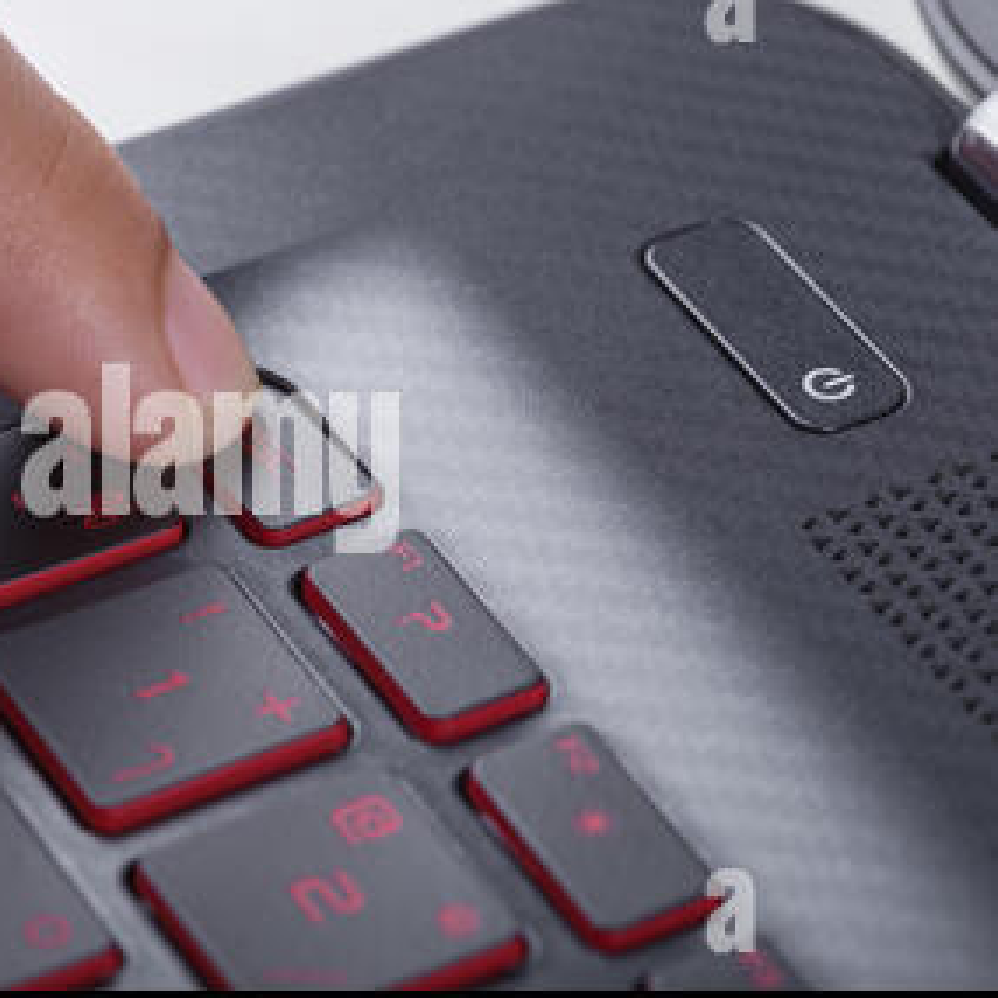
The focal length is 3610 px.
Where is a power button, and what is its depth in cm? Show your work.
Position in the image: (779, 327)
Edges: (674, 232), (887, 414)
Size in pixels = √((887 - 674)² + (414 - 232)²) = 280 px
True size ≈ 1.8 cm
Distance = focal length · true size / size in pixels = 3610 · 1.8 / 280 = 23.2 cm
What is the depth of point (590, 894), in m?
0.20
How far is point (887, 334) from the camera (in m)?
0.23
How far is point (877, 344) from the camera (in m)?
0.23
